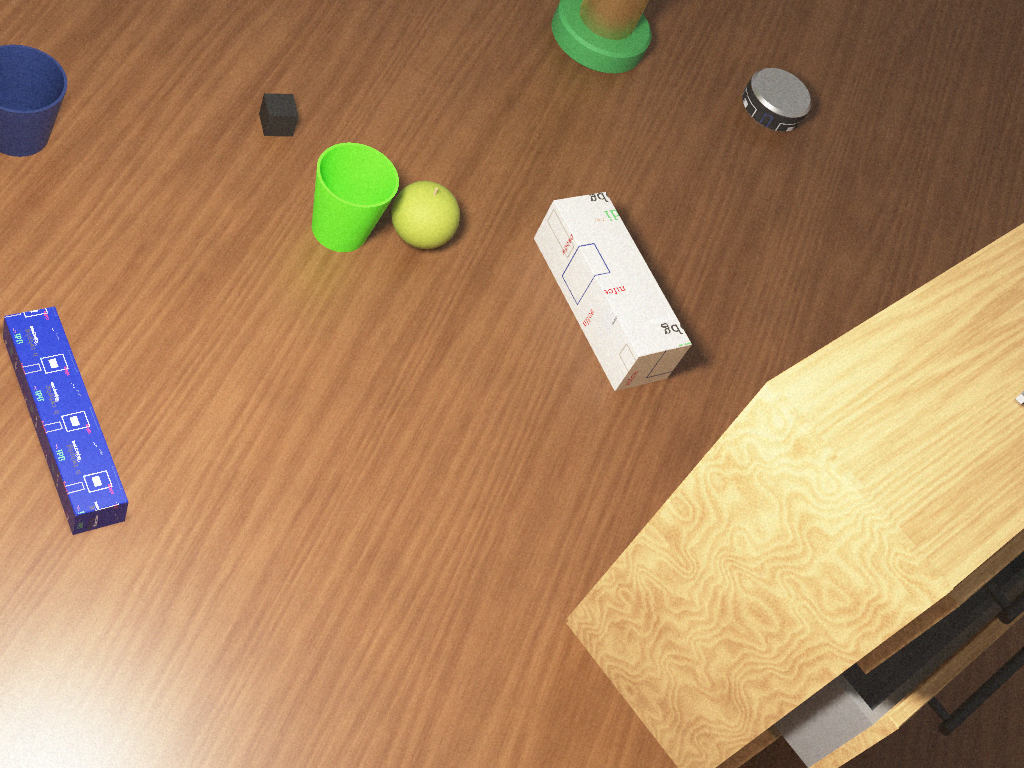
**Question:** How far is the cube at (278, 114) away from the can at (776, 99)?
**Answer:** About 0.65 metres.

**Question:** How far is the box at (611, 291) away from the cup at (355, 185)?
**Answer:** About 0.29 metres.

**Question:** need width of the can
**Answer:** It's about 0.08 metres across.

